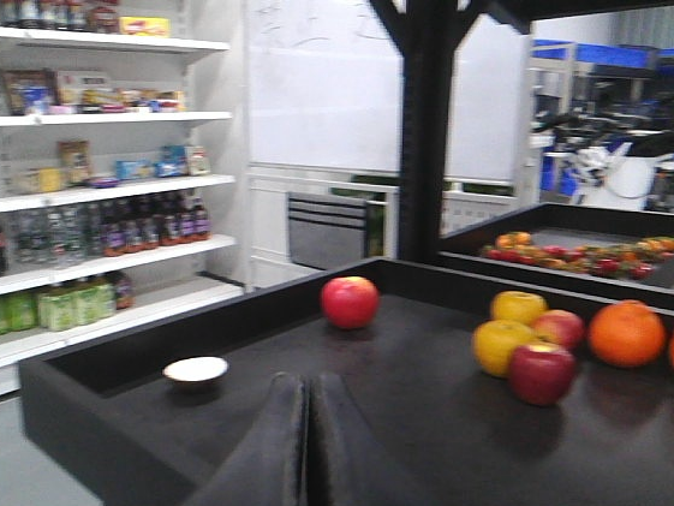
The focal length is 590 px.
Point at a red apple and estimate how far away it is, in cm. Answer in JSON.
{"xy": [542, 367], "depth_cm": 72.8}
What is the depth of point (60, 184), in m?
2.49
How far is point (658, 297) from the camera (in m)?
0.97
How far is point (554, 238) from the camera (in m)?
1.65
